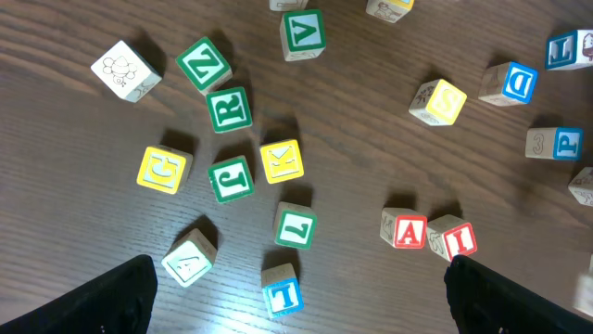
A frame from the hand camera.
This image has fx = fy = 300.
[request] Identify which of the block at (122, 69) and the small cube at (190, 258) is farther from the gripper's fingertips.
[reply] the block
[request] Seen from the wrist camera, is moving the small cube at (190, 258) toward the blue-edged cube at (510, 79) a move to the right or to the left?
[reply] right
[request] To drag the blue-edged cube at (510, 79) across to the small cube at (190, 258), does it go up or down in the image?
[reply] down
